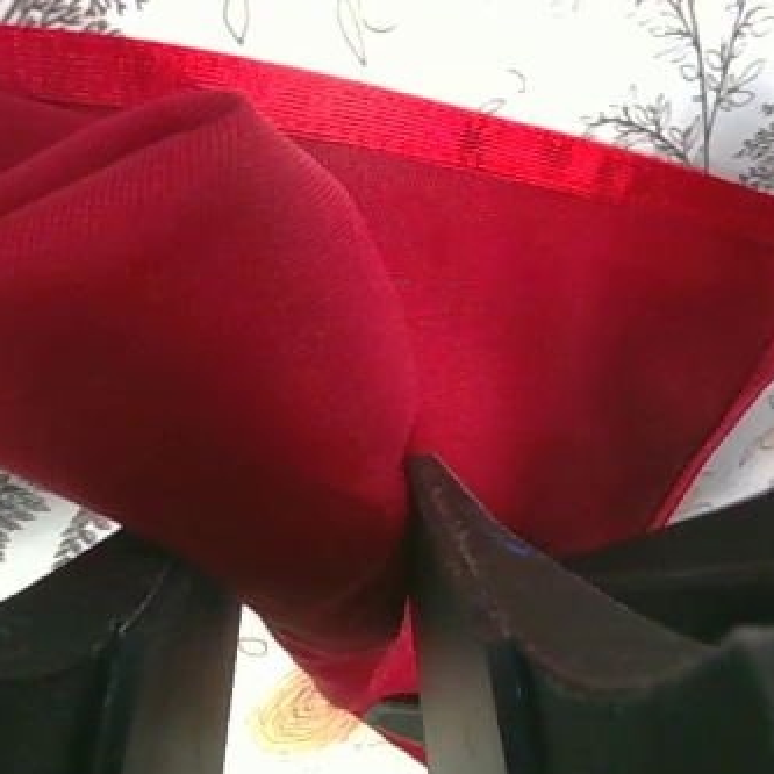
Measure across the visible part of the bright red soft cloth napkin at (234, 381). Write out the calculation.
Real size ≈ 6.3 cm
Opposite edges: (186, 553), (322, 77)
Size in the image = √((322 - 186)² + (553 - 77)²) = 495 px
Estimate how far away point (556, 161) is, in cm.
14.3
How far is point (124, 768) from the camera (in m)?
0.061
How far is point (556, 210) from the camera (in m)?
0.149
